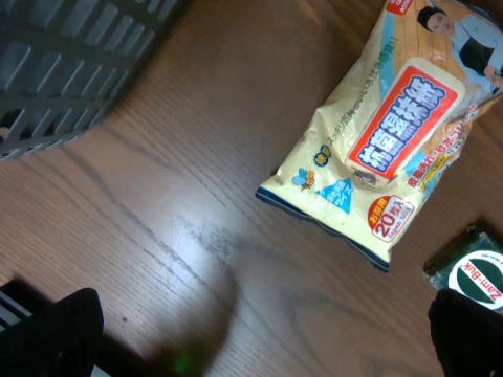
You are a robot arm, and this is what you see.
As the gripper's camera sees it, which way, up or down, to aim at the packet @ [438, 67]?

Up.

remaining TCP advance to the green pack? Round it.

~16 centimeters.

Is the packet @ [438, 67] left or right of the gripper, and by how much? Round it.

Right: 13 centimeters.

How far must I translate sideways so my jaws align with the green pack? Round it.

Right: 19 centimeters.

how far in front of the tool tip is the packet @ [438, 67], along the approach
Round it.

~19 centimeters.

